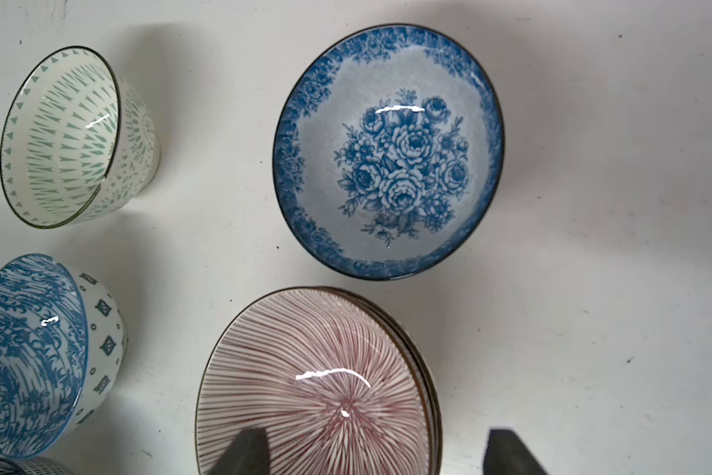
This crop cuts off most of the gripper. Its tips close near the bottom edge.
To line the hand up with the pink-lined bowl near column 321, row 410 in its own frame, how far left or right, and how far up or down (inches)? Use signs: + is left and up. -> [1, -4]
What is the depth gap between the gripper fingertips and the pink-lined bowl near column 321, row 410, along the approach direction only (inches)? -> 4
